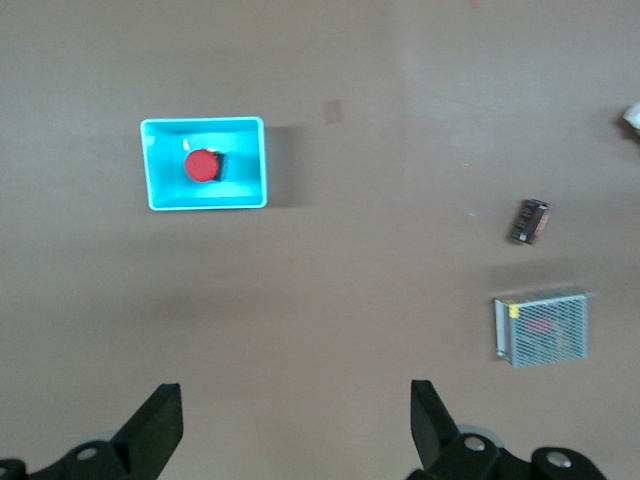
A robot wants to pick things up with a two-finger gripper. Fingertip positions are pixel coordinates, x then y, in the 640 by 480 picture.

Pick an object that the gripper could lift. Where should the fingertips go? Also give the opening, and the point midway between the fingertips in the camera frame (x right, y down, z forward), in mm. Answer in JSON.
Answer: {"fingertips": [[207, 112], [208, 135]], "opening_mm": 28, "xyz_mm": [-145, -152, 488]}

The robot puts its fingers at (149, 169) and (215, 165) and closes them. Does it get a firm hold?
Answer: No

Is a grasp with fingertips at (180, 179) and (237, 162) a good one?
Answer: Yes

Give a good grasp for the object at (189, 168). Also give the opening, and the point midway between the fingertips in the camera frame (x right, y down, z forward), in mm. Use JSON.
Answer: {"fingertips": [[206, 141], [208, 188]], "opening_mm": 59, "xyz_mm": [-147, -100, 492]}

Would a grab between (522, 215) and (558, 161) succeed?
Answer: No

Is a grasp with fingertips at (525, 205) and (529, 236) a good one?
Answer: No

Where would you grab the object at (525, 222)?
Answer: [[516, 249], [546, 195]]

